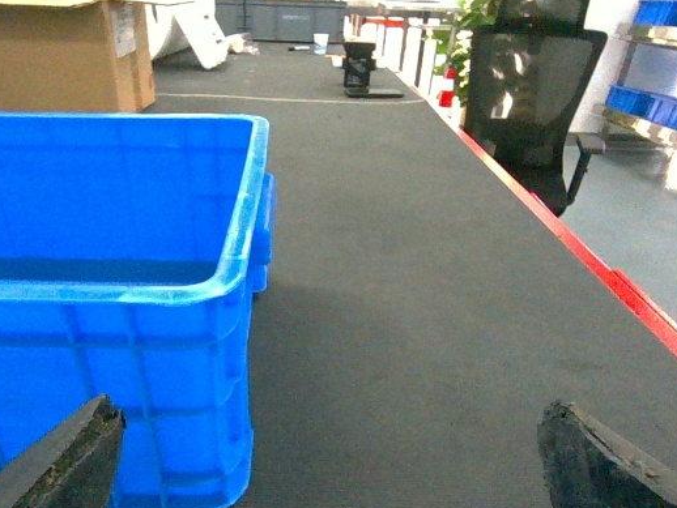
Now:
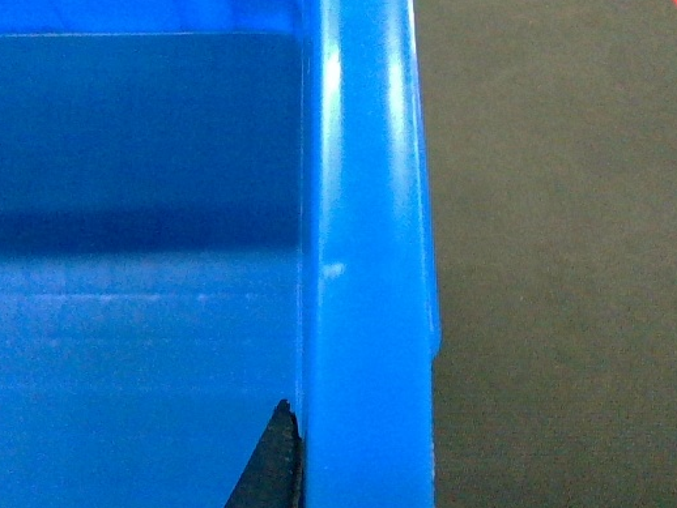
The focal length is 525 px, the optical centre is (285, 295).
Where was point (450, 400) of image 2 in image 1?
[391, 470]
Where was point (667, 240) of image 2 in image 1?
[584, 363]
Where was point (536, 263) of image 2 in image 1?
[472, 372]
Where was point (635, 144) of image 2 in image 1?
[556, 296]
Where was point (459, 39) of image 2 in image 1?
[415, 220]
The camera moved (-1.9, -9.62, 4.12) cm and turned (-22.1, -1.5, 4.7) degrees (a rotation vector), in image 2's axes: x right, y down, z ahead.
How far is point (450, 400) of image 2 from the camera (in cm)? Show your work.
Same point in image 1: (391, 470)
Lens distortion: small
With the camera's turn undone = (391, 470) rotated by (22.1, 1.5, -4.7) degrees = (405, 253)
Disparity in y = 253 − 400 = -147 px
Pixels from centre = 253 − 295 = -42 px
Depth = (focal length × move down − pixels from centre × move ahead) ÷ disparity = (525 × (-9.62) − (-42) × 4.12) ÷ (-147) = (-5050.5 − (-173.04)) ÷ (-147) = -4877.46 ÷ (-147) = 33.2 cm
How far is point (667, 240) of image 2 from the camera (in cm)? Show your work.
Same point in image 1: (584, 363)
Lens distortion: small
With the camera's turn undone = (584, 363) rotated by (22.1, 1.5, -4.7) degrees = (610, 129)
Disparity in y = 129 − 240 = -111 px
Pixels from centre = 129 − 295 = -166 px
Depth = (focal length × move down − pixels from centre × move ahead) ÷ disparity = (525 × (-9.62) − (-166) × 4.12) ÷ (-111) = (-5050.5 − (-683.92)) ÷ (-111) = -4366.58 ÷ (-111) = 39.3 cm
